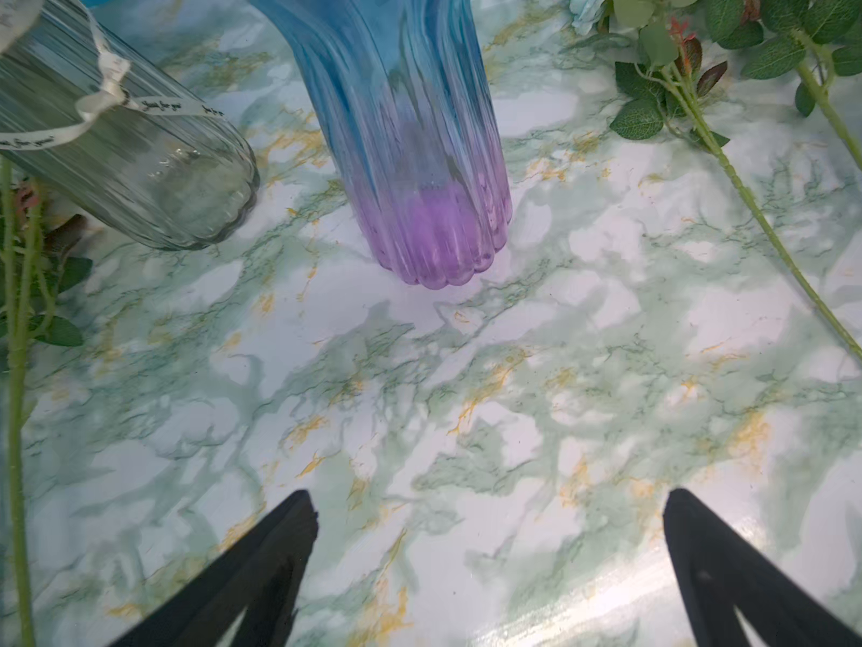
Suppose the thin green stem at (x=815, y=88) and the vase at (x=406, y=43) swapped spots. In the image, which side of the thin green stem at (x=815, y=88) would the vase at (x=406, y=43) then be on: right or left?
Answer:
right
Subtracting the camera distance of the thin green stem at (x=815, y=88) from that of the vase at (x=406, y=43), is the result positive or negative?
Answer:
negative
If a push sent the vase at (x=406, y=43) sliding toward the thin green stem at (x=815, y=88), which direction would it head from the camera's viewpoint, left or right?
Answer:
right
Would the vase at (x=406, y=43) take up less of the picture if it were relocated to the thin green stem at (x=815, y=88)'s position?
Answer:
yes
